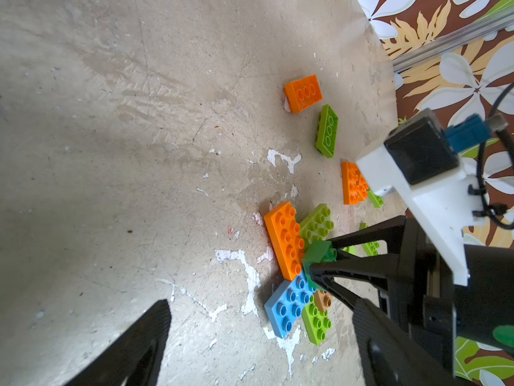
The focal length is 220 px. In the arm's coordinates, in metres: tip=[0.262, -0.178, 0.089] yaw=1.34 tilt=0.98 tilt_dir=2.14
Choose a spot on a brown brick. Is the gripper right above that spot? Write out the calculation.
Brown brick: pixel (323, 300)
Going straight down, the gripper lands at: (183, 282)
Gap right in the picture ≈ 0.154 m
Gap up in the picture ≈ -0.039 m
Picture right, in the arm's axes = (cos(yaw), sin(yaw)) = (cos(1.34), sin(1.34)) = (0.229, 0.973)
Picture up, in the arm's axes = (-sin(yaw), cos(yaw)) = (-0.973, 0.229)
Move = gap right × picture right + gap up × picture up = 0.154 × (0.229, 0.973) + (-0.039) × (-0.973, 0.229) = (0.073, 0.141) m
Goal = tip + move = (0.262, -0.178) + (0.073, 0.141) = (0.335, -0.037) m
Distance to move = √(0.073² + 0.141²) = 0.159 m
Lined up (within 0.02 m)? 0.159 ≥ 0.02, so no
